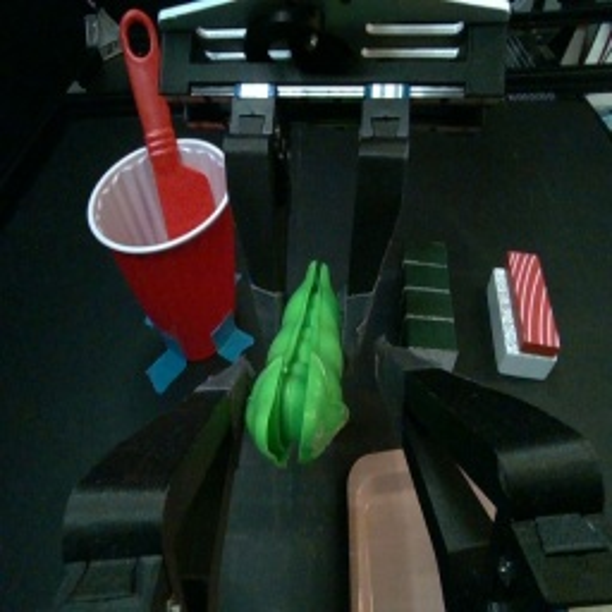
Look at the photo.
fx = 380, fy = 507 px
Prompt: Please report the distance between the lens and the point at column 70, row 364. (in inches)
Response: 15.0

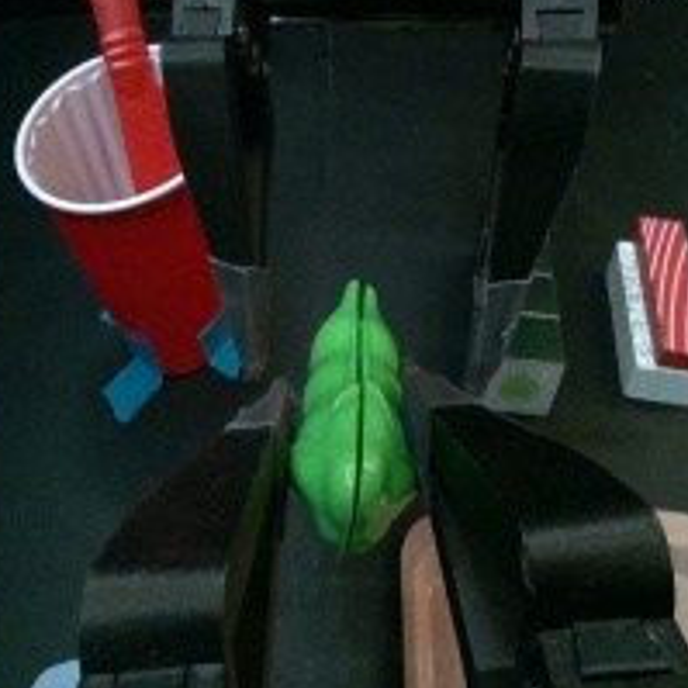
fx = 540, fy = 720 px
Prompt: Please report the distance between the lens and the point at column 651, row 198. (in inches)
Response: 17.1

